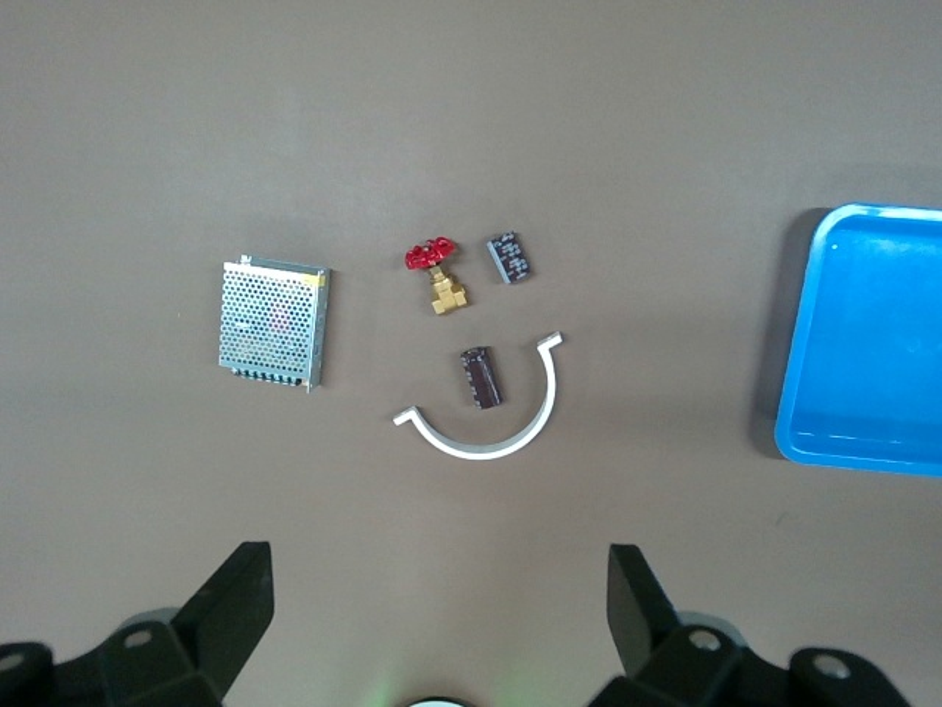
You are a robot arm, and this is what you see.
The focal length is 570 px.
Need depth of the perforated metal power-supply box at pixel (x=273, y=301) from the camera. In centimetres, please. The estimated depth of the perforated metal power-supply box at pixel (x=273, y=301) from the camera is 58.2 centimetres.
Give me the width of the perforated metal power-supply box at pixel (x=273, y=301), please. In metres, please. The real width of the perforated metal power-supply box at pixel (x=273, y=301) is roughly 0.107 metres.
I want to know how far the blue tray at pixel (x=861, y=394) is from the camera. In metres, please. In camera coordinates, the blue tray at pixel (x=861, y=394) has a depth of 0.602 metres.
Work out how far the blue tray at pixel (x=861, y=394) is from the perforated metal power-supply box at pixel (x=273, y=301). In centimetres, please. The distance of the blue tray at pixel (x=861, y=394) from the perforated metal power-supply box at pixel (x=273, y=301) is about 62.6 centimetres.
